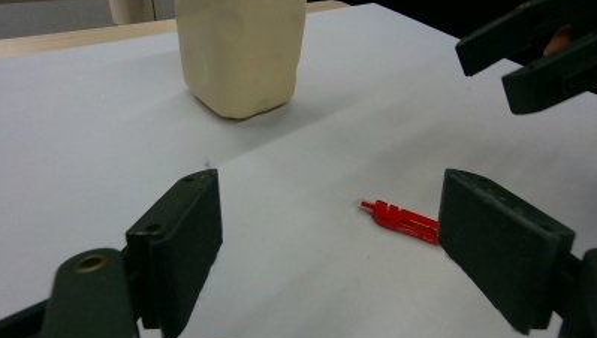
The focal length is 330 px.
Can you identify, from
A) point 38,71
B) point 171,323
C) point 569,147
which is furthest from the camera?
point 569,147

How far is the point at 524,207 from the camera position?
2.99 inches

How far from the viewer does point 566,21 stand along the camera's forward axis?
0.18 meters

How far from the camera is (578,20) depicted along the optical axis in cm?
18.1

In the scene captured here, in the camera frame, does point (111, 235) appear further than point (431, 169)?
No

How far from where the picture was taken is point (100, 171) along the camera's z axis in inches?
8.77

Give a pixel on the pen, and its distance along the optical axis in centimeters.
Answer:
(400, 219), 21.5 centimeters

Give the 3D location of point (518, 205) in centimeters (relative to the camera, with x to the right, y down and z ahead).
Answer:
(5.3, 0.9, 7.7)

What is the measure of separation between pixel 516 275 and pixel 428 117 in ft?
0.94

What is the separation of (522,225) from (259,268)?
0.14 metres

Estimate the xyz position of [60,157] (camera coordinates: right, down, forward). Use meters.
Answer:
(-0.165, -0.008, 0.227)

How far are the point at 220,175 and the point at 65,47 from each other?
302 millimetres

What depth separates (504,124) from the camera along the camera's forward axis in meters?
0.34

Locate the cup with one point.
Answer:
(241,44)

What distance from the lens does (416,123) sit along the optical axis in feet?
1.06

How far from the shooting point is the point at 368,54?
438 mm

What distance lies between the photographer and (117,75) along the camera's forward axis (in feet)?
1.04

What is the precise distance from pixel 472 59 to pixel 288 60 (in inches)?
5.41

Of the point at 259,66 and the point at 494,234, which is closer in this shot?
the point at 494,234
